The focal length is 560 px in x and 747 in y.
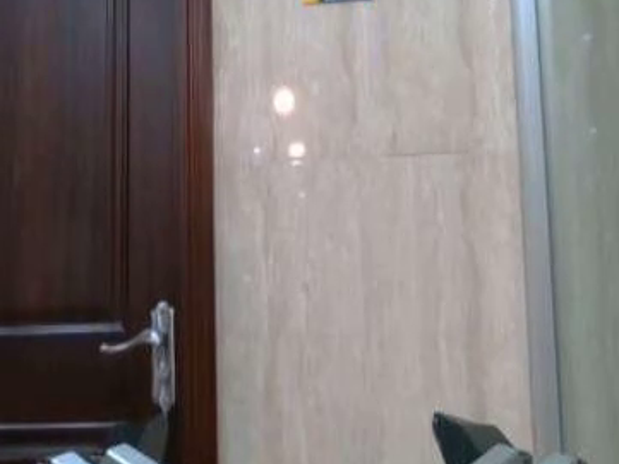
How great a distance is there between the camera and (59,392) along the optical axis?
1.01m

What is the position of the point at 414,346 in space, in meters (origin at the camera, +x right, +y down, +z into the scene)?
(0.165, 0.138, 0.901)

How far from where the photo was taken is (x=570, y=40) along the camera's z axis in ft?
2.88

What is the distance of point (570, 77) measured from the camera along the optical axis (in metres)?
0.88

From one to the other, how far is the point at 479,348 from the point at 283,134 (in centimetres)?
40.9

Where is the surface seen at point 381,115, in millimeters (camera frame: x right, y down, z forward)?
(117, -145, 939)

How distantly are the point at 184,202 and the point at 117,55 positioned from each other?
0.31m

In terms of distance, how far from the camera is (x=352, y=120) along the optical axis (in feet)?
3.09

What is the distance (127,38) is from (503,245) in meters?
0.74

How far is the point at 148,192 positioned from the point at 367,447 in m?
0.53

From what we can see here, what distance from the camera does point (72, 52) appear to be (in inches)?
41.93

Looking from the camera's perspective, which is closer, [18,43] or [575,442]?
[575,442]

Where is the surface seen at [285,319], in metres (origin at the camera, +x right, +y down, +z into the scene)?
(-0.041, 0.108, 0.914)

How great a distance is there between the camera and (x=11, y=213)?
3.410 feet

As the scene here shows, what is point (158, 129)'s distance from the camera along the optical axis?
41.18 inches

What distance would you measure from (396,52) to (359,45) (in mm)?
63

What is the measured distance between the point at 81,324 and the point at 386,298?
1.854 feet

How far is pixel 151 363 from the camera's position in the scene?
1.00 metres

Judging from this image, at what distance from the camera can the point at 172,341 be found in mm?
999
